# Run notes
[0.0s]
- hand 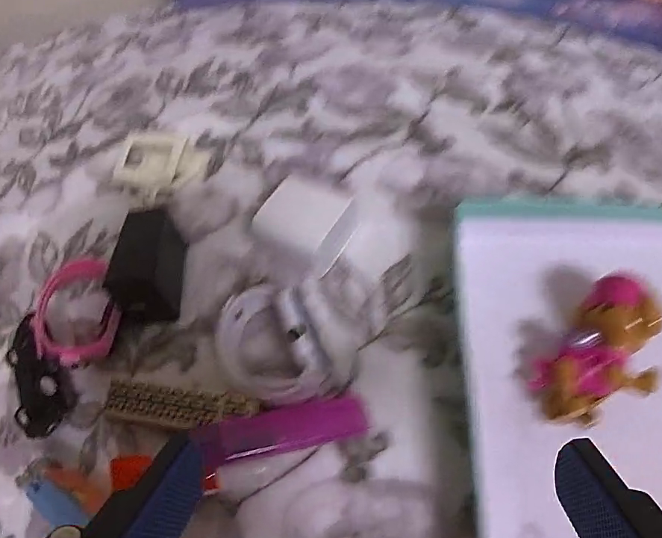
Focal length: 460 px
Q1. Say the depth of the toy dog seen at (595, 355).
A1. 7 inches

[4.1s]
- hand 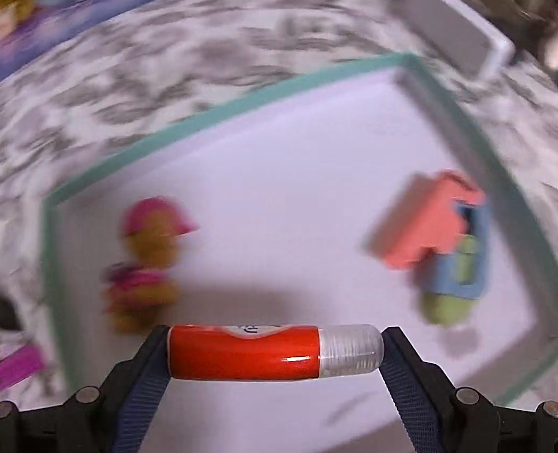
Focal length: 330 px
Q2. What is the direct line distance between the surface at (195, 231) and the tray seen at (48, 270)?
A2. 4 inches

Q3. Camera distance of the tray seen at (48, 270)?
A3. 7 inches

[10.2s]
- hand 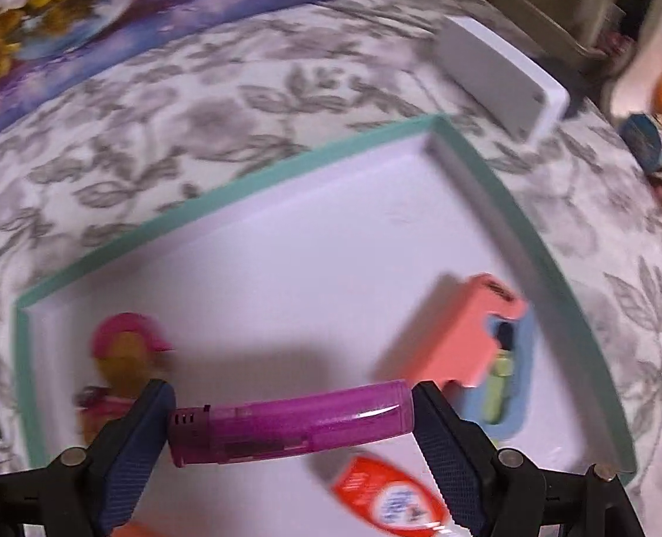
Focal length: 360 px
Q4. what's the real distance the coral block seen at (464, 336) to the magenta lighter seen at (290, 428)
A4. 3 inches

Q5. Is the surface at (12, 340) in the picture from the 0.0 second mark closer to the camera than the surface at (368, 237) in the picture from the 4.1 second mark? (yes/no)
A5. no

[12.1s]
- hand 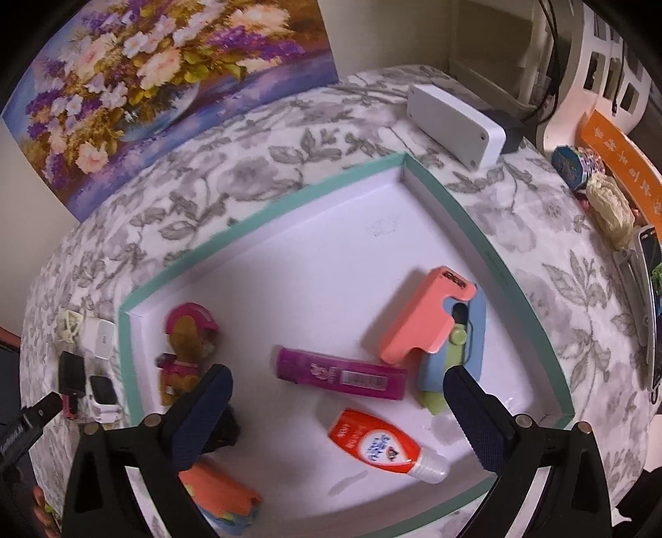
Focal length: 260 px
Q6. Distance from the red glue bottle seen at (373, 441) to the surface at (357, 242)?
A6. 5 inches

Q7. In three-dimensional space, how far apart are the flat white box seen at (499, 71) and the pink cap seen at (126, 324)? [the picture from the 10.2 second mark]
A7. 11 inches

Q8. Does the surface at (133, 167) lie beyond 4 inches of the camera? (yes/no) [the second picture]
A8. yes

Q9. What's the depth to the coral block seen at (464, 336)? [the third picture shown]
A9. 6 inches

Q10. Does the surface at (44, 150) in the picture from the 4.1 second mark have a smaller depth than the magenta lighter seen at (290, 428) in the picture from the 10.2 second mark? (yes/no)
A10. no

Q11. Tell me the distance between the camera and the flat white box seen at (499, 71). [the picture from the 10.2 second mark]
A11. 8 inches

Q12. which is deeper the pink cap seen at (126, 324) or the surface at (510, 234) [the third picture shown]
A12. the surface at (510, 234)

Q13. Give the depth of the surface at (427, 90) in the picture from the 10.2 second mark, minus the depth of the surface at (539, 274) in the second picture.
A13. 4 inches

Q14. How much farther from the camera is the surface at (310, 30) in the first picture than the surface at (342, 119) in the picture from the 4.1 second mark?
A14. 6 inches

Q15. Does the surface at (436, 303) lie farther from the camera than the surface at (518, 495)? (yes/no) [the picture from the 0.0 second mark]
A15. yes

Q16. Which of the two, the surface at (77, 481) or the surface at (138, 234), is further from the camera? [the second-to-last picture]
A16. the surface at (138, 234)

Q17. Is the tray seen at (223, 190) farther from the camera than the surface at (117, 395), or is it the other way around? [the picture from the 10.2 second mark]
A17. the tray seen at (223, 190)

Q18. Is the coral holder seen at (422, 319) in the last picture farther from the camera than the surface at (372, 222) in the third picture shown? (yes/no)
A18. no

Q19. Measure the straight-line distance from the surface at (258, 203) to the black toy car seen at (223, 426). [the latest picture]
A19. 7 inches

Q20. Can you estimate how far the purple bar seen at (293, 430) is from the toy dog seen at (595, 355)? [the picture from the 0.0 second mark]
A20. 5 inches

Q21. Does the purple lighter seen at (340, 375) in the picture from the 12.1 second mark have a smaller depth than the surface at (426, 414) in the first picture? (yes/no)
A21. yes

